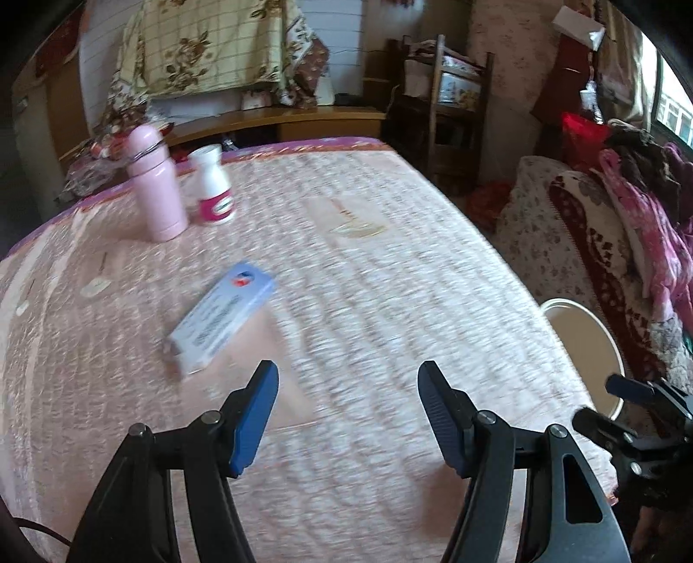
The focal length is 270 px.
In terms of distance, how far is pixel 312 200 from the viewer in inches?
15.01

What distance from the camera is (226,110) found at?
114.2 cm

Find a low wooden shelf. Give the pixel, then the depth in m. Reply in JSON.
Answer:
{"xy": [294, 117], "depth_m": 1.066}

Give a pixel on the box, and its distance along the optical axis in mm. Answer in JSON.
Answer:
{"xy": [222, 321], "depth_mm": 209}

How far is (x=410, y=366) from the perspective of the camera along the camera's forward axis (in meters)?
0.214

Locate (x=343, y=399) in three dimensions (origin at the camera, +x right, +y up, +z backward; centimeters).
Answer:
(-0.2, -7.8, -19.3)

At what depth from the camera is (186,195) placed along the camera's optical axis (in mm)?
398

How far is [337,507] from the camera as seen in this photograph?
5.44 inches

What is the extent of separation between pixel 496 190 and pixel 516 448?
136.8 centimetres

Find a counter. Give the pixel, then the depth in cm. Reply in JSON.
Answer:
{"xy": [390, 242], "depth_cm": 32.1}

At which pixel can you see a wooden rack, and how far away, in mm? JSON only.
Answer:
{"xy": [451, 82], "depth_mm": 930}

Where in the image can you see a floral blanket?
(208,43)

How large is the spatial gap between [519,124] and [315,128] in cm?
118.3

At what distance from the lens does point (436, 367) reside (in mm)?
107

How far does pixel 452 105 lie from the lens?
1.037 meters

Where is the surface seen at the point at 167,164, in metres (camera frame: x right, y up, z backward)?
(-0.231, 0.172, -0.254)

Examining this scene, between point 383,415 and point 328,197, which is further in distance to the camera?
point 328,197

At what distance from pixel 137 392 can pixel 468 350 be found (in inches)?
12.14

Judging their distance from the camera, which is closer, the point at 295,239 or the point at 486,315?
the point at 486,315

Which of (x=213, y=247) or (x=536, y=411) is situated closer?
(x=536, y=411)

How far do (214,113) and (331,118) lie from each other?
71.2 centimetres

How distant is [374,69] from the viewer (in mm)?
1160
